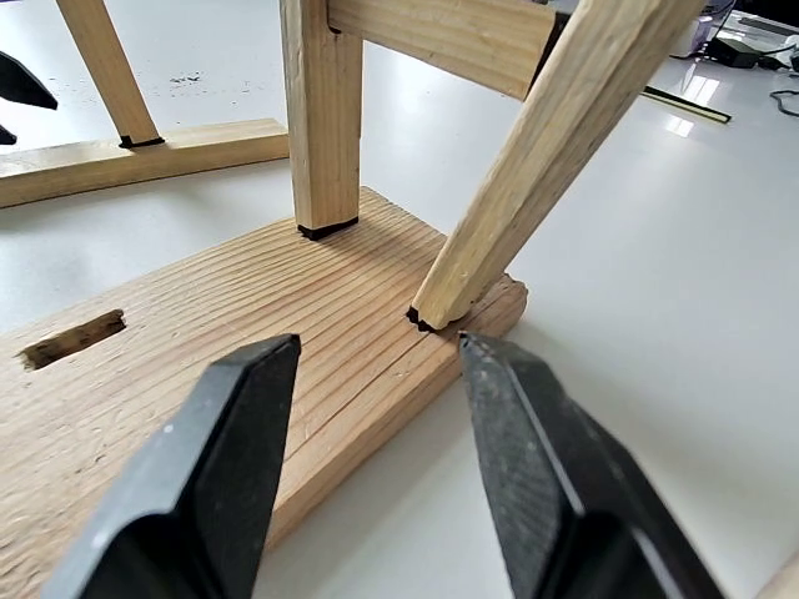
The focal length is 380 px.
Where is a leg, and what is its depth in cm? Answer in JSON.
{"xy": [322, 59], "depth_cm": 16.9}
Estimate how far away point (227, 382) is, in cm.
7.1
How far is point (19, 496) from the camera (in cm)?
11.5
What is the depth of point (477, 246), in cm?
14.0
